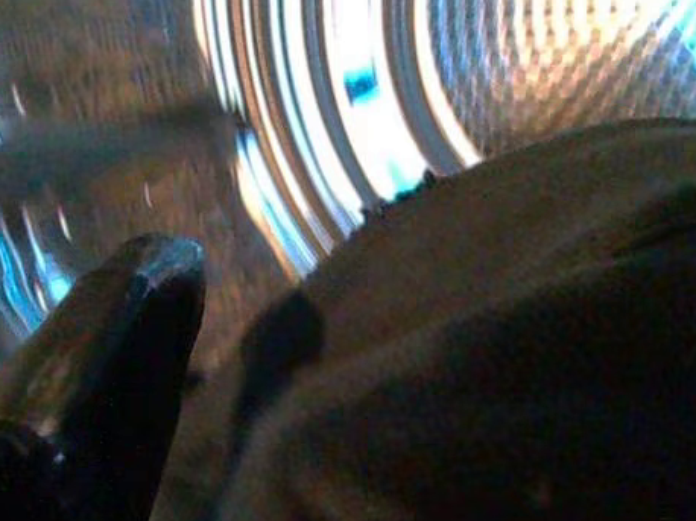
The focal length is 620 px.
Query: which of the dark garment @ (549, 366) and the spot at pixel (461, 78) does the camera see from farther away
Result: The spot at pixel (461, 78)
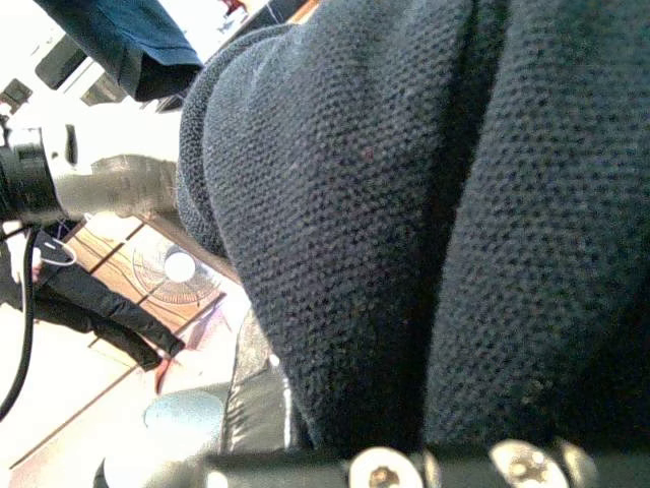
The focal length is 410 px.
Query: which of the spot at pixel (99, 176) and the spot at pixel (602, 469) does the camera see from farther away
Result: The spot at pixel (99, 176)
